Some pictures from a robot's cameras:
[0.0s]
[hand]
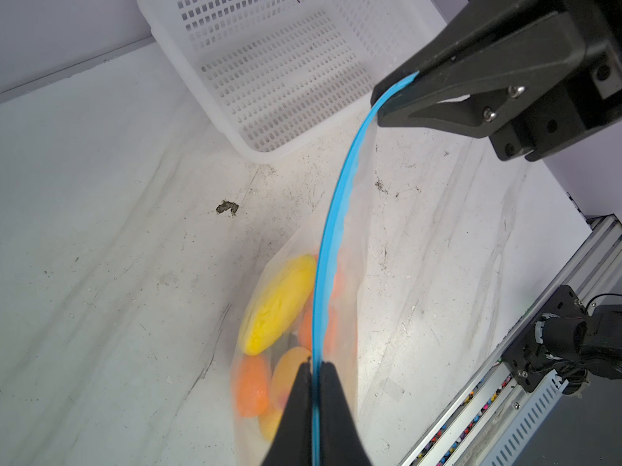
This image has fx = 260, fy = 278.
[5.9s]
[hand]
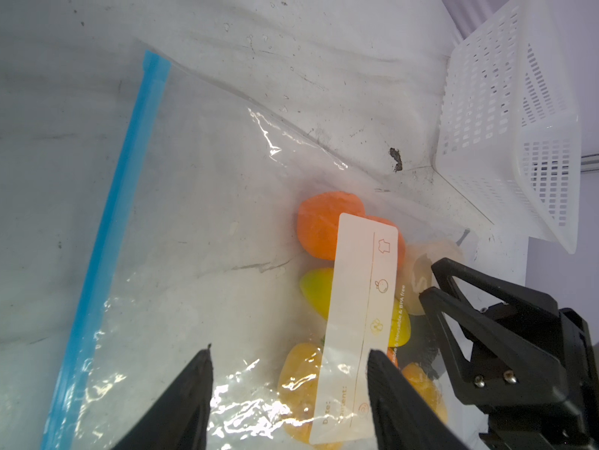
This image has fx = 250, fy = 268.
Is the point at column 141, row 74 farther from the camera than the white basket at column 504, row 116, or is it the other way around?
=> white basket at column 504, row 116
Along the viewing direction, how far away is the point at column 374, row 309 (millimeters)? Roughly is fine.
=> 182
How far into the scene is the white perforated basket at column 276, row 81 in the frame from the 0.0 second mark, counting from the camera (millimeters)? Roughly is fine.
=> 440
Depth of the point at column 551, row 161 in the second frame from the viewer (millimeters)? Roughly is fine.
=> 495
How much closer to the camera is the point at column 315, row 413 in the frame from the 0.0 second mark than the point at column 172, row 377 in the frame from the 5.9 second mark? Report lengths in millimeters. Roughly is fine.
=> 90
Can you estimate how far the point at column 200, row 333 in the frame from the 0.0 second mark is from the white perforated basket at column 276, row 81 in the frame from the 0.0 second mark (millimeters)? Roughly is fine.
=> 385
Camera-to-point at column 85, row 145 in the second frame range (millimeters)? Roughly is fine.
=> 140
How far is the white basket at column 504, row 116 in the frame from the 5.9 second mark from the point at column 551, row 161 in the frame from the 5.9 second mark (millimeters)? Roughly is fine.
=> 340
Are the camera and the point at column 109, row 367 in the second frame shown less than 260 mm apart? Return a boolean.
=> True
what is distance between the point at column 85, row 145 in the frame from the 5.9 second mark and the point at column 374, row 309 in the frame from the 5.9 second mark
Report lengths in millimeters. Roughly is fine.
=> 205
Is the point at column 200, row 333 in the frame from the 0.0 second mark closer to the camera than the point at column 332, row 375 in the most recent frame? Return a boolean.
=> False
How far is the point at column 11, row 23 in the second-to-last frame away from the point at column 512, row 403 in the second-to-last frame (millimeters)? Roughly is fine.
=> 875
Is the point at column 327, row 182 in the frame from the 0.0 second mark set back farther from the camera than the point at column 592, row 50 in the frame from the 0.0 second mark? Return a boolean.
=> True
